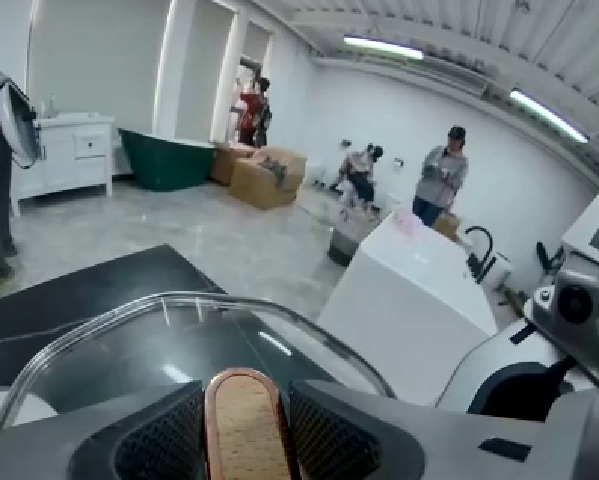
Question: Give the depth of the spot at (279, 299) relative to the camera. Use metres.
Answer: around 1.41 metres

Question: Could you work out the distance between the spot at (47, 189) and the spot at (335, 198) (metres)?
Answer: around 4.28 metres

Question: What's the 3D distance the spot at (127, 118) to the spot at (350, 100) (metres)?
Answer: around 3.96 metres

